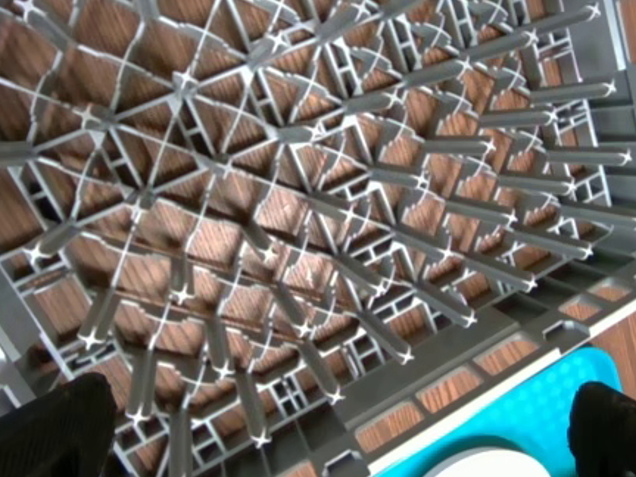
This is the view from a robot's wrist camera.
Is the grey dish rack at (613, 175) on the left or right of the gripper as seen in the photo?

Right.

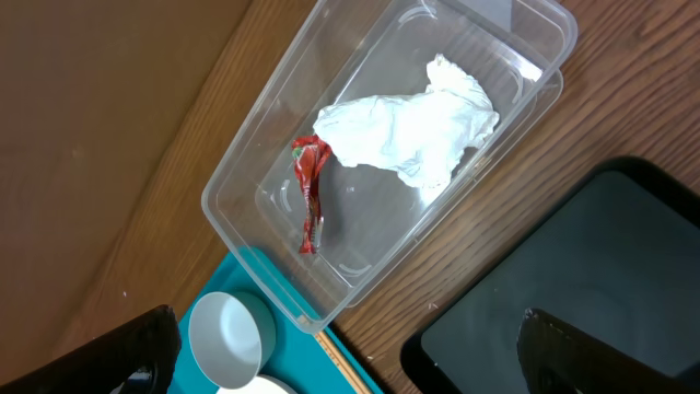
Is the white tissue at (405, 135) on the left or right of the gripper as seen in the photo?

Right.

